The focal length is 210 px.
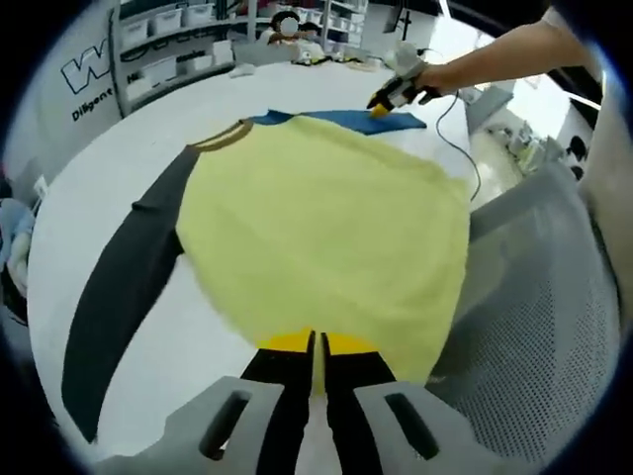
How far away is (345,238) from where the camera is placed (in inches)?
8.10

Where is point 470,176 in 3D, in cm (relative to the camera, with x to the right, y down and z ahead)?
(29.3, -11.8, 32.4)

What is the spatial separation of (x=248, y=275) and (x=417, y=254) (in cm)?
16.7

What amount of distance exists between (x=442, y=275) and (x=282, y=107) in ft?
1.51

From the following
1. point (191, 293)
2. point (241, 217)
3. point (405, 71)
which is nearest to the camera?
point (191, 293)

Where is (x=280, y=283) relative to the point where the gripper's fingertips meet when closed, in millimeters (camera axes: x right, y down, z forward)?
(-32, -11, 48)

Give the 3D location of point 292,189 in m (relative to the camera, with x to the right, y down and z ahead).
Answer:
(-0.034, -0.056, 0.242)

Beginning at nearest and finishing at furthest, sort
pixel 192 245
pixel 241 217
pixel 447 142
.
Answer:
pixel 192 245 < pixel 241 217 < pixel 447 142

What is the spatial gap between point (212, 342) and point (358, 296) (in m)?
0.13

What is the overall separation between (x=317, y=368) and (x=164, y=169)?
338mm

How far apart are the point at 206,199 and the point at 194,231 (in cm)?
4.7

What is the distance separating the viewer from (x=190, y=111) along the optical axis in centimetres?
41.5

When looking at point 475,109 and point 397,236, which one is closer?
point 397,236

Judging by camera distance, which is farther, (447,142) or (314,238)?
(447,142)

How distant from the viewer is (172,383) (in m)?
0.10

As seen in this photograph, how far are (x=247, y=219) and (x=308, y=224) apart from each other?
0.06 meters

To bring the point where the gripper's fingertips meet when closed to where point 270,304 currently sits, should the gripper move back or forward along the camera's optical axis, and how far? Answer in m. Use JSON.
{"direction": "forward", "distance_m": 0.036}

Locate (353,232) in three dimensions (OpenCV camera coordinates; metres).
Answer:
(0.033, -0.005, 0.212)

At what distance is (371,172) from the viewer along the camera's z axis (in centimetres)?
27.8

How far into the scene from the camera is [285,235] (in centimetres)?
20.2

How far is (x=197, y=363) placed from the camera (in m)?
0.12

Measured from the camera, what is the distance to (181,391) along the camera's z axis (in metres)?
0.10

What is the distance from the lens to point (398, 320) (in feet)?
0.53

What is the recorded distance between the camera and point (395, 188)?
0.863 feet

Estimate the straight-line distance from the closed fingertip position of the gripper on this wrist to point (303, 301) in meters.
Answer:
0.04

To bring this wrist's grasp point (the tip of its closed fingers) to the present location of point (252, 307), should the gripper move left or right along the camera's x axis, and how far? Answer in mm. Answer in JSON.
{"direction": "left", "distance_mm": 53}

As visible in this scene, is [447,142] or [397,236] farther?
[447,142]
